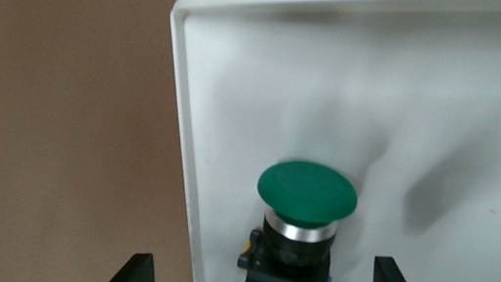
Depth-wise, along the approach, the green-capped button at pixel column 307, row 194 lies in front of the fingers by 19mm.
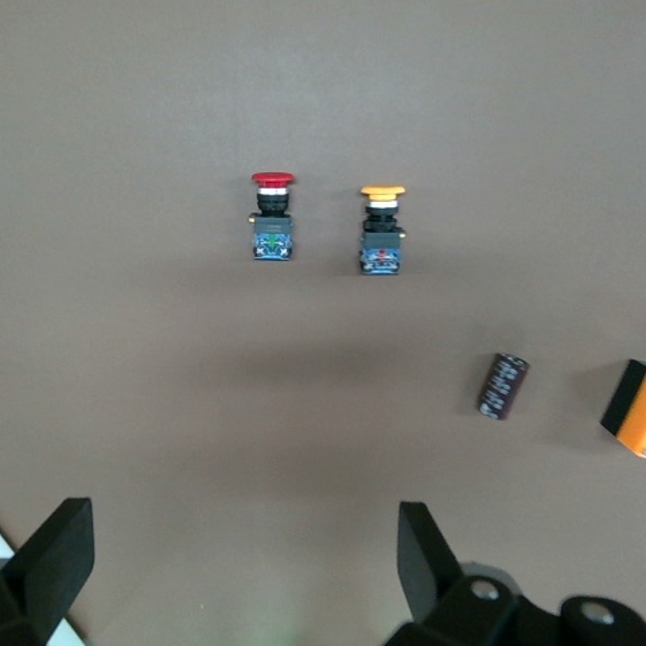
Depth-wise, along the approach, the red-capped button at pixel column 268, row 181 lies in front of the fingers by 316mm.
